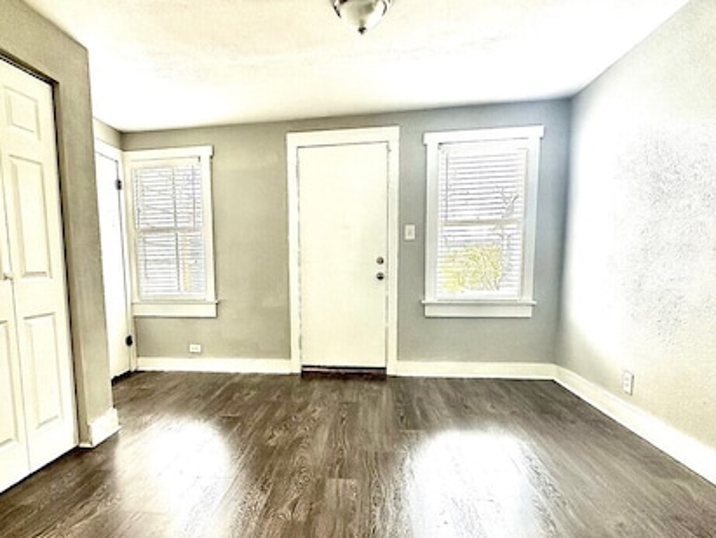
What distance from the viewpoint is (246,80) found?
310 centimetres

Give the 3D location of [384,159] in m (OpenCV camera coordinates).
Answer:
(0.18, -0.90, 4.00)

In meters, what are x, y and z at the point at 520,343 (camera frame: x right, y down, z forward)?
(1.33, 0.67, 3.96)

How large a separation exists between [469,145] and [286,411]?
2.60 meters

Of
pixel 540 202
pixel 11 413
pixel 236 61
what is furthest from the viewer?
pixel 540 202

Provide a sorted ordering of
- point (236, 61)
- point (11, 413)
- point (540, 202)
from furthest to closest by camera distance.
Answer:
point (540, 202) → point (236, 61) → point (11, 413)

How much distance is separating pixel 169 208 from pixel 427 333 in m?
2.62

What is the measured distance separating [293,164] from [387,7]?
6.10ft

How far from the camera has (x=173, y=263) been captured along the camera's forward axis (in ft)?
13.4

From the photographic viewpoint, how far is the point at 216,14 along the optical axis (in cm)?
227

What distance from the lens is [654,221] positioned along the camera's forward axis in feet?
8.97

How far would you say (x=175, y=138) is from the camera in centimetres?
404

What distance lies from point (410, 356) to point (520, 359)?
907 mm

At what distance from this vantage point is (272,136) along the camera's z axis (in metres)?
4.03

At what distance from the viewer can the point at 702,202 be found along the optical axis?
7.80ft

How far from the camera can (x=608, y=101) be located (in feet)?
10.9

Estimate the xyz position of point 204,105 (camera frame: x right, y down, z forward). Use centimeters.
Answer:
(-122, -125, 350)

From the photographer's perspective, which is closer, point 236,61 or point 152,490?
point 152,490

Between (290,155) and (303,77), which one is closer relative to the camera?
(303,77)

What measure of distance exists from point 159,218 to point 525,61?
3.15m

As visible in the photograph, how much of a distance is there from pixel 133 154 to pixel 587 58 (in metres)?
3.61

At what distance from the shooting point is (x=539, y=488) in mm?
2028
